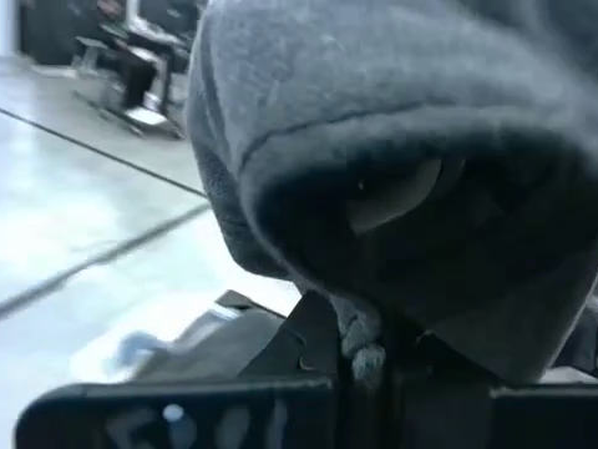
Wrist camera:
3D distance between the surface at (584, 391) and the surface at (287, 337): 1.8 in.
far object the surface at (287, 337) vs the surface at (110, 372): The surface at (110, 372).
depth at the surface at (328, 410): 1.4 in.
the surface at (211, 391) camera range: 1.4 in.
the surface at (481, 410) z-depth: 1.6 in.
